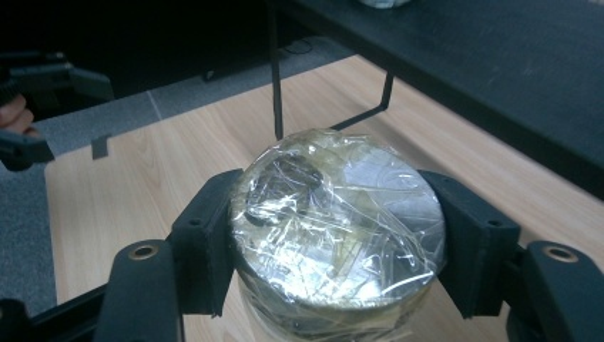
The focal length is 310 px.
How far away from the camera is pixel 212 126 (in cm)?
57.2

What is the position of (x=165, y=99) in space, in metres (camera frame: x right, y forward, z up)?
(-0.707, 1.613, 0.378)

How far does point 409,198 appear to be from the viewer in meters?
0.08

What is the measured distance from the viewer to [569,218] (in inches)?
16.18

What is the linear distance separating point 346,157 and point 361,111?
1.740ft

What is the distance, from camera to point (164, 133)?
0.56m

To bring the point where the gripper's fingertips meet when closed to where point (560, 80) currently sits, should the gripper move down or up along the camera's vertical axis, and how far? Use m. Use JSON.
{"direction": "up", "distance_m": 0.071}

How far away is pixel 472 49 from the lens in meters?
0.25

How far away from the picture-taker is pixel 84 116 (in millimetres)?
1508

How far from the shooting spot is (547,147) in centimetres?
17.3

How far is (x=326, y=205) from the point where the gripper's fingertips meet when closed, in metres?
0.03

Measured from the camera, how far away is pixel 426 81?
0.23 meters

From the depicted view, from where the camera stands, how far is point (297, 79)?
27.36 inches

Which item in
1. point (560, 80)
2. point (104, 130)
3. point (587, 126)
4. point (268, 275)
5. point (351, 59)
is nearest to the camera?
point (268, 275)

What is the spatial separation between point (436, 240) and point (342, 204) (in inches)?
0.96

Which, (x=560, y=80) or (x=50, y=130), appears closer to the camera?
(x=560, y=80)

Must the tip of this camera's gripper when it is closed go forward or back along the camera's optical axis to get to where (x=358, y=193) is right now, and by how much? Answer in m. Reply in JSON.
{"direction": "back", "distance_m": 0.030}

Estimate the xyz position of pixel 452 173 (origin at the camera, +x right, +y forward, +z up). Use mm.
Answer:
(231, 476, -2)

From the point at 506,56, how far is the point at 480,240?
0.24 metres

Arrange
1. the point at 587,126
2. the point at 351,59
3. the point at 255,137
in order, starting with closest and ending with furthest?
1. the point at 587,126
2. the point at 255,137
3. the point at 351,59

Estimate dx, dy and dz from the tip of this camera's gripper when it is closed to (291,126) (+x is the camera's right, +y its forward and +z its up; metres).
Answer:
(-0.028, 0.457, 0.090)

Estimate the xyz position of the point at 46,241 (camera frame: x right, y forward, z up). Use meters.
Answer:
(-0.868, 1.047, -0.238)

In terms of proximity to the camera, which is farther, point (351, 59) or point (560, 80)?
point (351, 59)

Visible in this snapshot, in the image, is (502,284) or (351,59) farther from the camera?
(351,59)

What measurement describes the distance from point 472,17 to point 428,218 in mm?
305

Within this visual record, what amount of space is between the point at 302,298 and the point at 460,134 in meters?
0.56

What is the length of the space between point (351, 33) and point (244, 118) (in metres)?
0.34
